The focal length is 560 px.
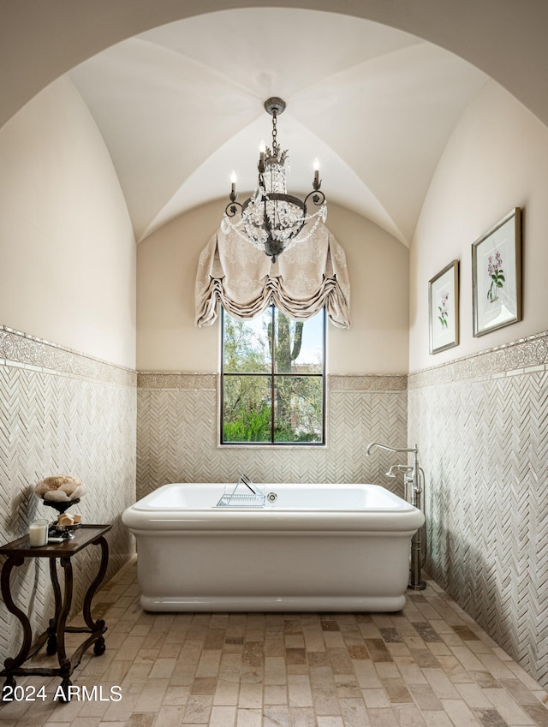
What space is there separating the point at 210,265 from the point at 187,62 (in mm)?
1851

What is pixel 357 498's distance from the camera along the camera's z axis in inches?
164

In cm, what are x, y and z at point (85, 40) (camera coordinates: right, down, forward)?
(-66, -112, 194)

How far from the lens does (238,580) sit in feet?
10.4

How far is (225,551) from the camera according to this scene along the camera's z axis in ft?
10.4

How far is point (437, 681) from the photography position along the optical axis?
2.44m

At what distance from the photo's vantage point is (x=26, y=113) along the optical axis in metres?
2.66

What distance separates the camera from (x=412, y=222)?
4531mm

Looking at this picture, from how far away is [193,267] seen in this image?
478 centimetres

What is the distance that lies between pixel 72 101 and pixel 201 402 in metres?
2.44

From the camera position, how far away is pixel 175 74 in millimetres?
3104

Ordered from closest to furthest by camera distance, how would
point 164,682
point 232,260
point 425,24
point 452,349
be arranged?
1. point 425,24
2. point 164,682
3. point 452,349
4. point 232,260

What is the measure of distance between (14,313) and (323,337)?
9.28 feet

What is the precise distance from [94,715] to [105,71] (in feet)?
10.3

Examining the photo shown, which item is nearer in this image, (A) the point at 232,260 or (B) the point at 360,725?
(B) the point at 360,725

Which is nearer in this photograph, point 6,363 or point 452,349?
point 6,363

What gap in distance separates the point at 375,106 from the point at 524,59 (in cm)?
161

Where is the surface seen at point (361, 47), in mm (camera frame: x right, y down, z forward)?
(459, -1652, 2906)

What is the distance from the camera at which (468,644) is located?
2.82m

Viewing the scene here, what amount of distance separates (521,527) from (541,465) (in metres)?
0.37

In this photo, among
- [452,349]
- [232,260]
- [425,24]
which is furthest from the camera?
[232,260]

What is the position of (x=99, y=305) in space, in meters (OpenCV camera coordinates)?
(-1.17, -0.39, 3.73)

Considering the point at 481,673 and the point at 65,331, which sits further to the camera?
the point at 65,331
